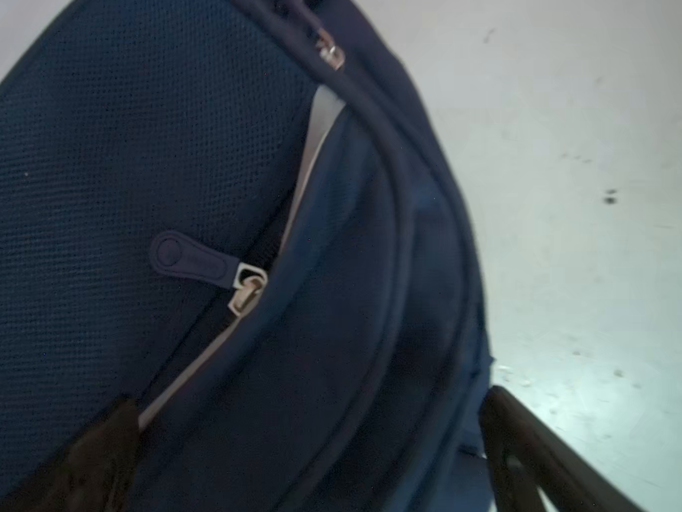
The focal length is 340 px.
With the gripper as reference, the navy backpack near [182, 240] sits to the left.
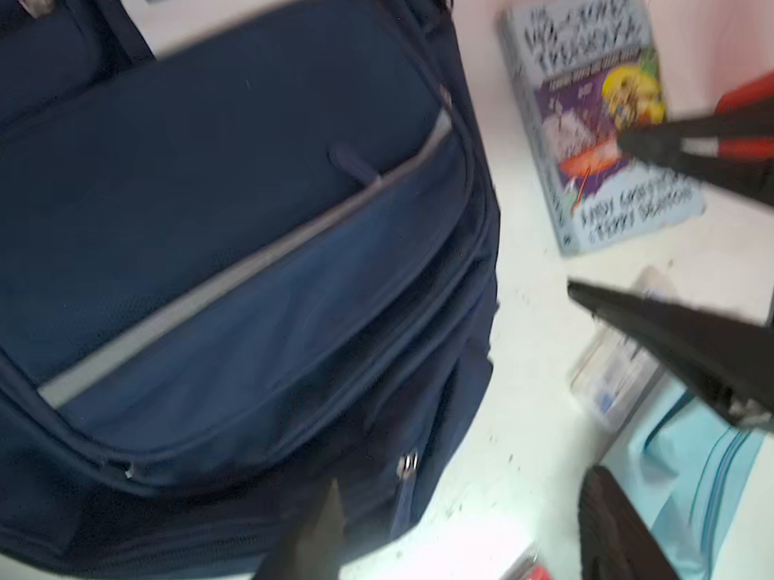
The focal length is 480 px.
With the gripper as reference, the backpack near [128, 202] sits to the left.
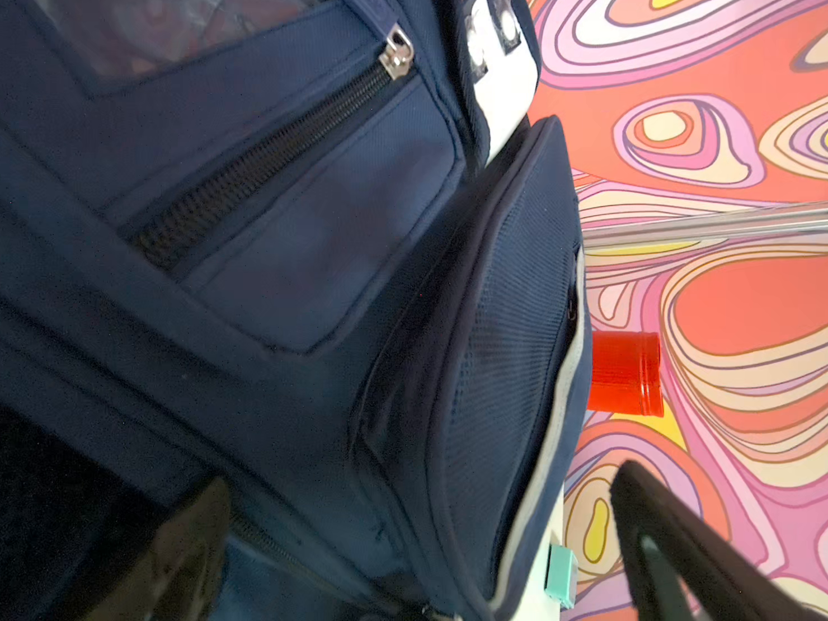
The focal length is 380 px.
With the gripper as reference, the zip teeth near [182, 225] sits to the left.
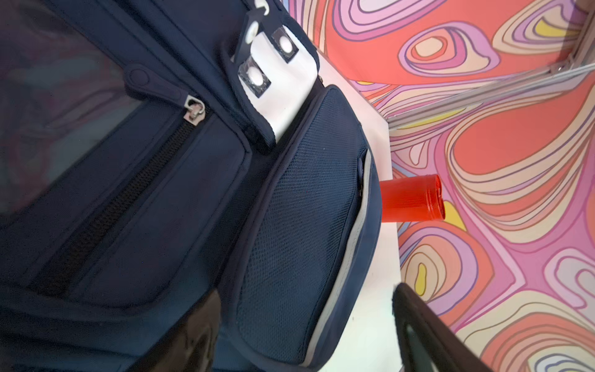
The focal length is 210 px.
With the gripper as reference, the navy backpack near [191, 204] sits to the left.
